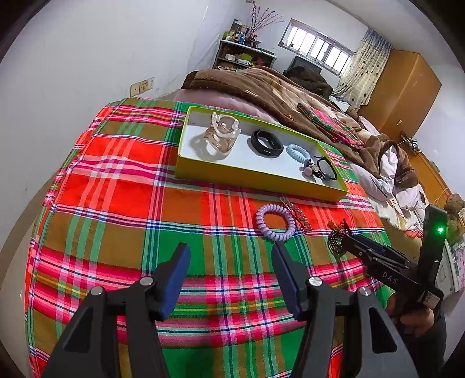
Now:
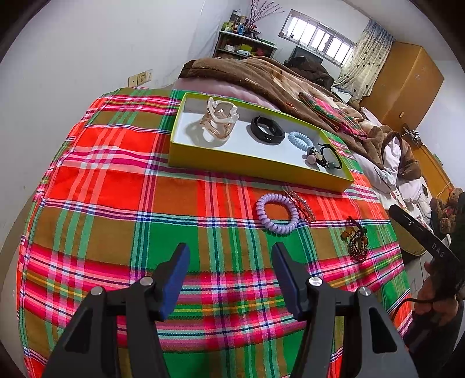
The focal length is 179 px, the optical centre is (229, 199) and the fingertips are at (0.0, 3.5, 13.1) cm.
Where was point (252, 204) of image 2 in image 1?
[252, 214]
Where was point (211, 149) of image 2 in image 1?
[215, 162]
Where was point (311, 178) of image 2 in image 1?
[308, 190]
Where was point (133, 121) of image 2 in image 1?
[140, 133]
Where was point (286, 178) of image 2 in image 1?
[284, 190]
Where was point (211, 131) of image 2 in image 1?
[214, 145]
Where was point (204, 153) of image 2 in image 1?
[208, 166]
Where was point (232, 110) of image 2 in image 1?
[234, 124]
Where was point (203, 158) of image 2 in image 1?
[207, 171]
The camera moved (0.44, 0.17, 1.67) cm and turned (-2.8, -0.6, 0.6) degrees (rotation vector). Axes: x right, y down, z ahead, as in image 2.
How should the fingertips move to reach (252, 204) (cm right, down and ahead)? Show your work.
In image 1: (252, 214)
Lens distortion: small
Corrected for the turn = (252, 214) rotated by (2.8, 0.6, -0.6) degrees = (254, 205)
Parallax in x = 254 − 252 = 2 px, too small to triangulate
Estimated depth ≈ 19.2 cm
Right of the camera = (x − centre x) × depth / focal length = (252 − 229) × 19.2 / 179 = 2.5 cm
Down from the camera = (y − centre y) × depth / focal length = (204 − 199) × 19.2 / 179 = 0.5 cm
From the fingertips = (right, down, depth) − fingertips = (2.5, 0.5, 19.2) − (0.0, 3.5, 13.1) = (2.5, -3.0, 6.1) cm
Would the fingertips close on that exact spot? no
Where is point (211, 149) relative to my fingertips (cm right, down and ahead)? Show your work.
In image 1: (215, 162)
Lens distortion: small
Corrected for the turn = (215, 162) rotated by (2.8, 0.6, -0.6) degrees = (216, 153)
Parallax in x = 216 − 211 = 5 px, too small to triangulate
Estimated depth ≈ 17.4 cm
Right of the camera ≈ -1.8 cm
Down from the camera ≈ -5.1 cm
From the fingertips = (right, down, depth) − fingertips = (-1.8, -5.1, 17.4) − (0.0, 3.5, 13.1) = (-1.8, -8.6, 4.3) cm
Would the fingertips close on that exact spot? no
